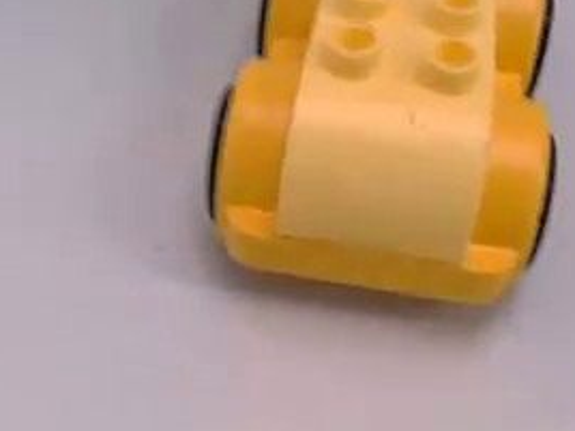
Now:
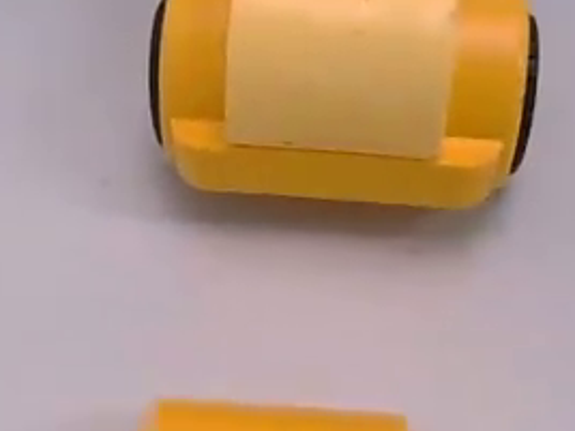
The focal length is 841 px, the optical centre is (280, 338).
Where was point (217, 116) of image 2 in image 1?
[269, 209]
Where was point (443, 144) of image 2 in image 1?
[468, 251]
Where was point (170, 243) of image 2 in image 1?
[215, 309]
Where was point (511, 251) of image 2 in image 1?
[518, 341]
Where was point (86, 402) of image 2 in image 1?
out of view
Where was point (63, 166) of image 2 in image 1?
[122, 227]
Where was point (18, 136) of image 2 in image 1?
[82, 194]
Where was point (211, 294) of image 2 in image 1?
[250, 361]
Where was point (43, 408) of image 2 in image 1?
out of view
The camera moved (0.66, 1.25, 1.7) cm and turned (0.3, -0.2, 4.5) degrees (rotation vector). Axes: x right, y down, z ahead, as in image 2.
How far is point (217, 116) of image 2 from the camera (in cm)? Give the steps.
Match in image 1: (269, 209)
Lens distortion: small
With the camera's turn undone = (269, 209) rotated by (-0.3, 0.2, -4.5) degrees = (262, 215)
Shift in y = 215 - 116 = 99 px
Pixels from centre = 215 - 338 = -123 px
Depth = (focal length * move down - pixels from centre * move ahead) / shift = (841 * 1.25 - (-123) * 1.7) / 99 = (1051.25 - (-209.1)) / 99 = 1260.35 / 99 = 12.7 cm
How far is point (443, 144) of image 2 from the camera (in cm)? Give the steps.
Match in image 1: (468, 251)
Lens distortion: small
With the camera's turn undone = (468, 251) rotated by (-0.3, 0.2, -4.5) degrees = (464, 241)
Shift in y = 241 - 144 = 97 px
Pixels from centre = 241 - 338 = -97 px
Depth = (focal length * move down - pixels from centre * move ahead) / shift = (841 * 1.25 - (-97) * 1.7) / 97 = (1051.25 - (-164.9)) / 97 = 1216.15 / 97 = 12.5 cm
